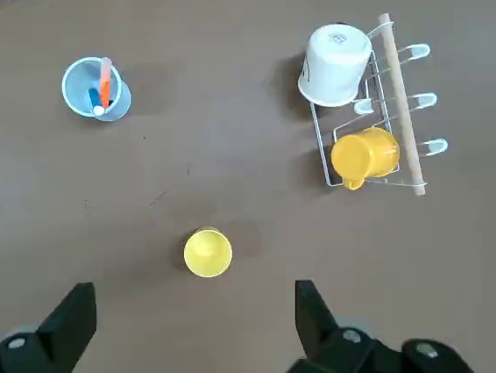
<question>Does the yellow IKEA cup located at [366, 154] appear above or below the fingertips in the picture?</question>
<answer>In the picture, the yellow IKEA cup located at [366, 154] is above the fingertips.</answer>
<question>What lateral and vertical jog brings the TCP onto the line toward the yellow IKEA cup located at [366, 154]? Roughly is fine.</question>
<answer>Move 21 cm to the right and 3 cm up.</answer>
